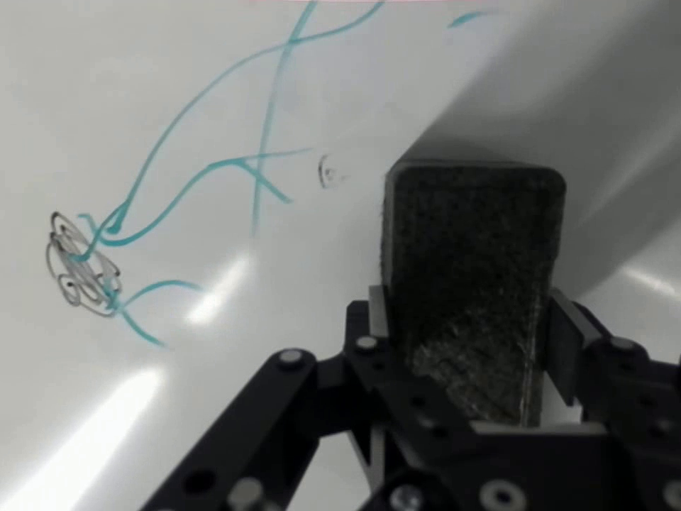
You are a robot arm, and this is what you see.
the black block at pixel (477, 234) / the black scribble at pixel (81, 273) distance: 12.8 cm.
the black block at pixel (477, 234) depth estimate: 13.5 cm.
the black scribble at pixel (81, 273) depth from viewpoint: 16.5 cm.
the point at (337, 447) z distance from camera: 17.3 cm.
